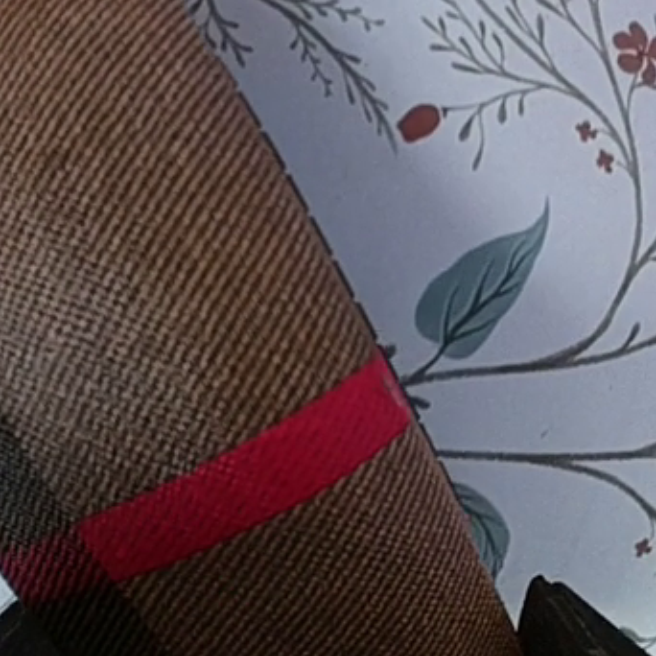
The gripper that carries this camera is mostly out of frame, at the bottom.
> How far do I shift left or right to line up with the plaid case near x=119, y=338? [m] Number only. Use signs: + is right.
-0.019
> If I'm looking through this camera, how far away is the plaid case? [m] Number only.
0.068
